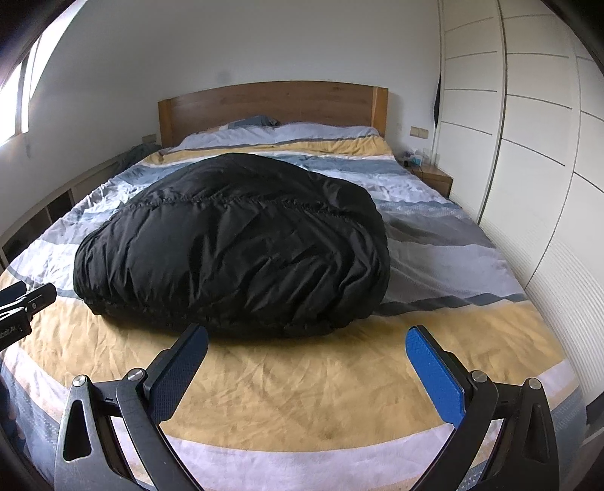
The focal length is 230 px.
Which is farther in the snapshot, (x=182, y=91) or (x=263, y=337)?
(x=182, y=91)

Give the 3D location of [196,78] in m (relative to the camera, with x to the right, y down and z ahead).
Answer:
(-0.901, -1.447, 1.289)

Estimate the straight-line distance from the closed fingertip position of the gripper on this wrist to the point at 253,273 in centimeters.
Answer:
12.9

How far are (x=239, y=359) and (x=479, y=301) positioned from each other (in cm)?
40.8

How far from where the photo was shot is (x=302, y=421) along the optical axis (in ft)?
0.644

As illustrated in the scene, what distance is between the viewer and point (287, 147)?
4.254ft

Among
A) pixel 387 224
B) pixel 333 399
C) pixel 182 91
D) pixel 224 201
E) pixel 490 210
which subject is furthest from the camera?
pixel 182 91

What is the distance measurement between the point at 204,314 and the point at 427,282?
360 millimetres

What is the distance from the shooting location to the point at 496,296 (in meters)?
0.348

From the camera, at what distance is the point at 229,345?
0.884 feet

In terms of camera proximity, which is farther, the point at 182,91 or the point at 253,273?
the point at 182,91

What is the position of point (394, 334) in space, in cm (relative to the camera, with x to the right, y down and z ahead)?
(11.8, 10.4, 28.9)

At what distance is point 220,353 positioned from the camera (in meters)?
0.258

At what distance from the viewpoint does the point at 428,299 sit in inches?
13.42

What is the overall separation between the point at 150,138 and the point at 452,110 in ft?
8.457

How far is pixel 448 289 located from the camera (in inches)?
14.22

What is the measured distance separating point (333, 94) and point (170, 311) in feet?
5.850

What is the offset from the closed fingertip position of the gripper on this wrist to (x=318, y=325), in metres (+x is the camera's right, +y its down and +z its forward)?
(0.010, 0.039, 0.125)

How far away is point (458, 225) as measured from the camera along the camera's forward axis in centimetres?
57.6

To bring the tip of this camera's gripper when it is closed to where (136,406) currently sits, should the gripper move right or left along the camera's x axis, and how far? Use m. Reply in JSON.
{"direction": "left", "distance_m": 0.053}

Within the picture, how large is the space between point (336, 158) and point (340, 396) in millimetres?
1179

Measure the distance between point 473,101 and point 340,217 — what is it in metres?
1.642

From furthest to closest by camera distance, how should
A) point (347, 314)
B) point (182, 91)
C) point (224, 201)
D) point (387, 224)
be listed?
point (182, 91) → point (387, 224) → point (224, 201) → point (347, 314)

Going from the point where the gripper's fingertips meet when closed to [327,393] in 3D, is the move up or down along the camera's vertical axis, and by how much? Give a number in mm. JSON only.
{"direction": "down", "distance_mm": 112}

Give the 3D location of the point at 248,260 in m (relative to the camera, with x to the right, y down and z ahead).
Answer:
(-0.065, 0.003, 0.247)

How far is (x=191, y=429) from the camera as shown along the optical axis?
17.3 cm

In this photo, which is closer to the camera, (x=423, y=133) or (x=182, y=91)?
(x=182, y=91)
